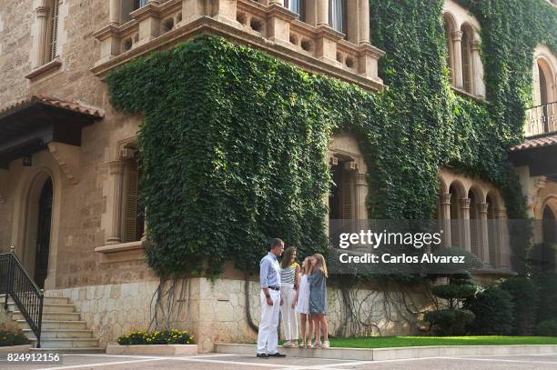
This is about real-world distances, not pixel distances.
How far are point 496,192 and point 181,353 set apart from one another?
1285 cm

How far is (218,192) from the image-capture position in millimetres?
13227

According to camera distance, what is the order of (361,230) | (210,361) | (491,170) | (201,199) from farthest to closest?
1. (491,170)
2. (361,230)
3. (201,199)
4. (210,361)

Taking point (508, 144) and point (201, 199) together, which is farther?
point (508, 144)

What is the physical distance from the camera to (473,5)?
2233 centimetres

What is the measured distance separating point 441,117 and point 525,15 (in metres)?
7.64

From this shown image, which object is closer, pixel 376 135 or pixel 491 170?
pixel 376 135

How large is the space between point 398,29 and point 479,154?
458cm

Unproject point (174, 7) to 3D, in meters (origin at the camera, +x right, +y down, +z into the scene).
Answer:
(-2.14, -3.65, 14.72)

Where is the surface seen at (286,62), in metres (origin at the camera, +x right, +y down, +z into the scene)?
(0.17, -2.63, 15.30)

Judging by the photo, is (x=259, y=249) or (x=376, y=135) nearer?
(x=259, y=249)

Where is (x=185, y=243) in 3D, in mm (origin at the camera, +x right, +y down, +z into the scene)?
(-1704, 1064, 13062)

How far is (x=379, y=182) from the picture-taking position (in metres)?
17.0

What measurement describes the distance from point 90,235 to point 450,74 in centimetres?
1175

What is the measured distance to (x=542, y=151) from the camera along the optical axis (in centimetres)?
2158

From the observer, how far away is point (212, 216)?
13.1 metres

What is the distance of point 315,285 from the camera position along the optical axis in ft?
37.5

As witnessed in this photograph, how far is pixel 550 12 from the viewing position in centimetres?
2586

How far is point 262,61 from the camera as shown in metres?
14.6

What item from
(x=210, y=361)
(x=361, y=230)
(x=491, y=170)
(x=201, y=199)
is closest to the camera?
(x=210, y=361)

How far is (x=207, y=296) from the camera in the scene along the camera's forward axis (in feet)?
42.4

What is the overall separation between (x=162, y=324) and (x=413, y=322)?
6565mm

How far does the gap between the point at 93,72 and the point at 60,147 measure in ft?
6.27
